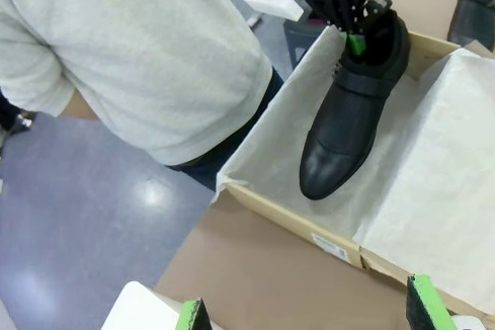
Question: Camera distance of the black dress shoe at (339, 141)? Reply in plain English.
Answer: Roughly 459 mm.

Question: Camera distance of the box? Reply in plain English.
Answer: Roughly 520 mm.

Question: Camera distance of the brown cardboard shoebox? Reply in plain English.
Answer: Roughly 414 mm.

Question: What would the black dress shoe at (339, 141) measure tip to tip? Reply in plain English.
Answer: Approximately 264 mm.

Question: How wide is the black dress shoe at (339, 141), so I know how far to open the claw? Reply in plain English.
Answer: About 73 mm across.

